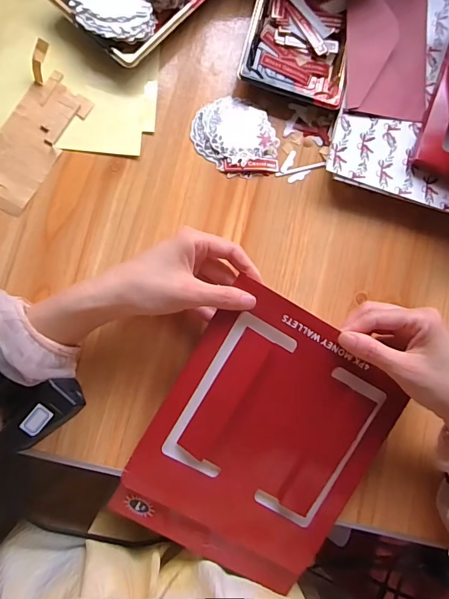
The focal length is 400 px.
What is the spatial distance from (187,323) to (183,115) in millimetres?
219

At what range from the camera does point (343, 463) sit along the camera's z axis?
367 millimetres

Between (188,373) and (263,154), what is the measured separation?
24.1 centimetres

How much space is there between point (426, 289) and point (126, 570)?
39.9 cm

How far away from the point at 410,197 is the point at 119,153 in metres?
0.303

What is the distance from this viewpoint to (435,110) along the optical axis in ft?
1.374

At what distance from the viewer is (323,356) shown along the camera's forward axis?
353mm

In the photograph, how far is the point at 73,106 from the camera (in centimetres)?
40.2

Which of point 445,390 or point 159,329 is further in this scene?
point 159,329

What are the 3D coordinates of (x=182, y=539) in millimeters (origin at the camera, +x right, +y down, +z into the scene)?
(-40, 224, 368)

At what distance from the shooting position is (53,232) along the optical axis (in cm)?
38.3

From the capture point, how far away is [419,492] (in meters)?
0.397

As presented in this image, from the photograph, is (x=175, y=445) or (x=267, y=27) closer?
(x=175, y=445)

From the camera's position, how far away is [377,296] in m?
0.419

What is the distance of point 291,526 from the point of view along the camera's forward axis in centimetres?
36.7

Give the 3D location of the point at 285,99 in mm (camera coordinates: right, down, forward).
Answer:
(67, -218, 434)

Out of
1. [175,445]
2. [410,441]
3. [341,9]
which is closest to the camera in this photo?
[175,445]

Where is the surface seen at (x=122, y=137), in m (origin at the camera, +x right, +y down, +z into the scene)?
(-0.103, -0.164, 0.403)

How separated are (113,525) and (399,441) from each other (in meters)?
0.306

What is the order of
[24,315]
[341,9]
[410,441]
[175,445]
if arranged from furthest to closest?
1. [341,9]
2. [410,441]
3. [175,445]
4. [24,315]

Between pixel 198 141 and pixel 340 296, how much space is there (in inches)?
8.64

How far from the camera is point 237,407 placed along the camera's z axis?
0.349 meters

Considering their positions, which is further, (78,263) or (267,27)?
(267,27)
